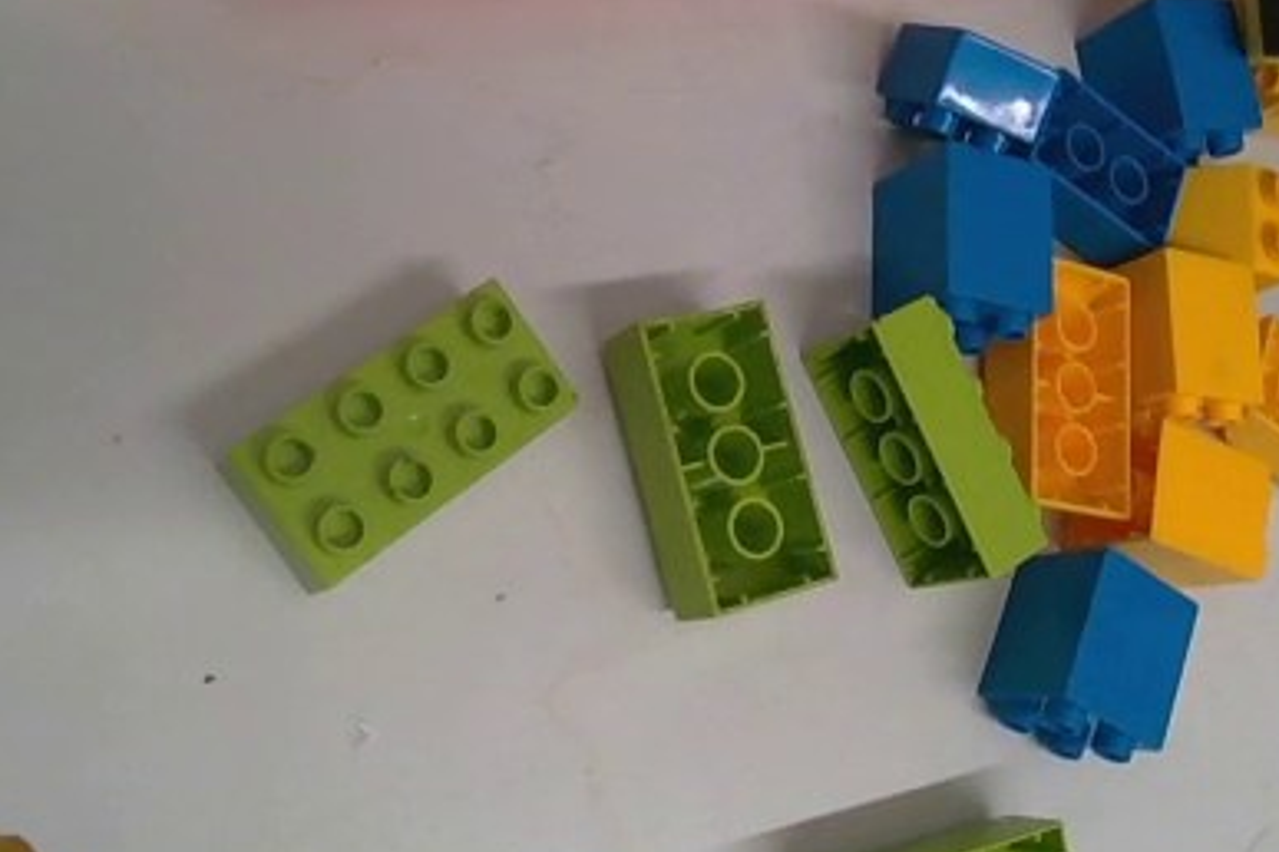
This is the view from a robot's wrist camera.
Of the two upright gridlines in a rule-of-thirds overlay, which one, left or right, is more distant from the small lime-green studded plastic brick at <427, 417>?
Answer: right
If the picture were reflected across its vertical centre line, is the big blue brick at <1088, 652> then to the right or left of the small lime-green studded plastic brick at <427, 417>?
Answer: left
